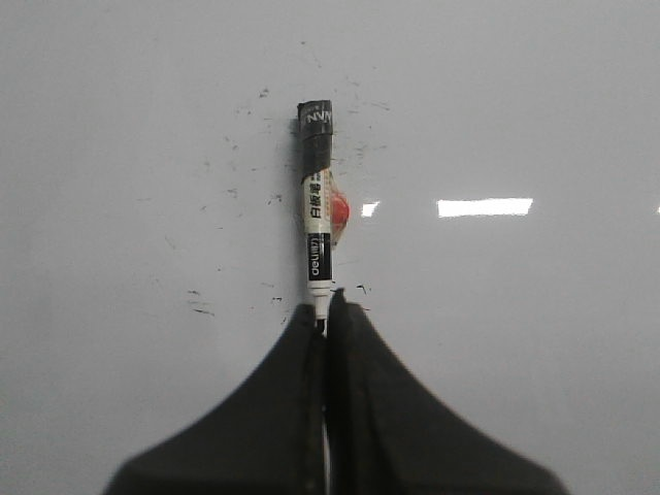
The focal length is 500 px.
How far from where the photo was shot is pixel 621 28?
33.0 cm

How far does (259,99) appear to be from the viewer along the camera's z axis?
328mm

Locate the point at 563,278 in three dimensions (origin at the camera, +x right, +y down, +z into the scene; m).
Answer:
(0.149, 0.035, 0.326)

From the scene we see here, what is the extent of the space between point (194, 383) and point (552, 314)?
23.3cm

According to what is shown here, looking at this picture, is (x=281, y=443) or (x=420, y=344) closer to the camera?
(x=281, y=443)

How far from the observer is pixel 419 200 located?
327 millimetres

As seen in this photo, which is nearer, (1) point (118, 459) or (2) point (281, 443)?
(2) point (281, 443)

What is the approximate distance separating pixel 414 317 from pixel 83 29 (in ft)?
0.929

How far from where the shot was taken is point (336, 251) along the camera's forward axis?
327 mm

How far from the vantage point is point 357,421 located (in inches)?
3.08

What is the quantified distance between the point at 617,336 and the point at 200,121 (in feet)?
0.984

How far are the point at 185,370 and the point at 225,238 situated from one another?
0.290 ft

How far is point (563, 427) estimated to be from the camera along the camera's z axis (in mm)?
323

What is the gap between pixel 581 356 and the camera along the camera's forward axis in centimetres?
32.4

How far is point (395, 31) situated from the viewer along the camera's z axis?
0.330 m

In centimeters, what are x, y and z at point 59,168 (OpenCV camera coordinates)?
(-17.4, -3.6, 32.6)

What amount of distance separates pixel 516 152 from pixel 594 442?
0.191 metres

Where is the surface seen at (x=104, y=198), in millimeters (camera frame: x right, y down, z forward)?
(-145, -17, 325)

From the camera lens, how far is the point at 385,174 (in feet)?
1.073

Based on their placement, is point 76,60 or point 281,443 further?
point 76,60

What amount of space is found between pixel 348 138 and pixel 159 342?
0.586 feet
